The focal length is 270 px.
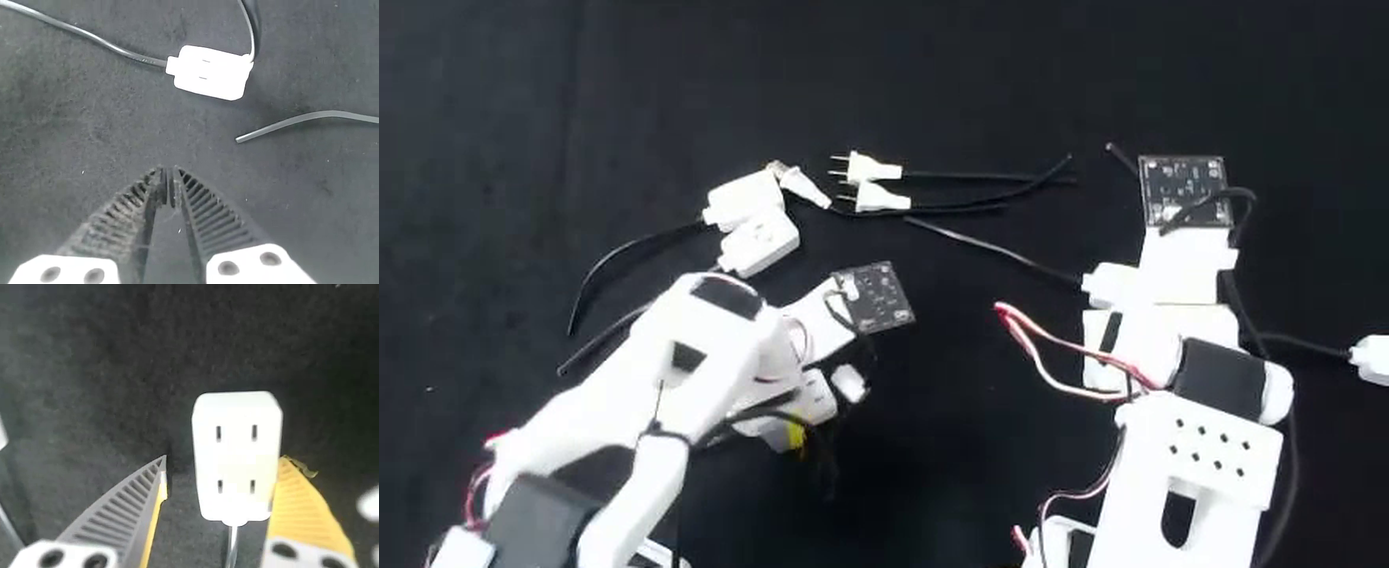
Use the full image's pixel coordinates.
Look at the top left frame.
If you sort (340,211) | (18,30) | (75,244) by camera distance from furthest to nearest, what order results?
(340,211) > (18,30) > (75,244)

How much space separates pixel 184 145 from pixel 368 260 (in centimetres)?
18.1

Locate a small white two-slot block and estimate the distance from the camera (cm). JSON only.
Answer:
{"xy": [207, 72], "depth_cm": 19.2}

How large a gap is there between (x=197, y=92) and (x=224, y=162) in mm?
57

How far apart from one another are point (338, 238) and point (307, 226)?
2.9cm

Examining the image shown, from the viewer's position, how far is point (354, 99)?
8.48 inches

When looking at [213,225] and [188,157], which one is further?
[188,157]

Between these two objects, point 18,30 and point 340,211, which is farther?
point 340,211

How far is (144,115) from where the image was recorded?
0.20m

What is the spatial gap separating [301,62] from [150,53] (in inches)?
4.58

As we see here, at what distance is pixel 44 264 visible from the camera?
0.07m

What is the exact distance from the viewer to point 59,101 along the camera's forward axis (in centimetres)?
19.3

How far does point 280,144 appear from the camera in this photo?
210 mm

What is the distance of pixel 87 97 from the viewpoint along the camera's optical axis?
19.4cm

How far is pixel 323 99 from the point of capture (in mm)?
213

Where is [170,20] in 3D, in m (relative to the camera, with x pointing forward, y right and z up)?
(0.198, -0.011, 0.086)

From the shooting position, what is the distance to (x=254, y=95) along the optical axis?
0.679 ft

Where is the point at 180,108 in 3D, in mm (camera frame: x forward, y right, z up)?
(201, -4, 22)
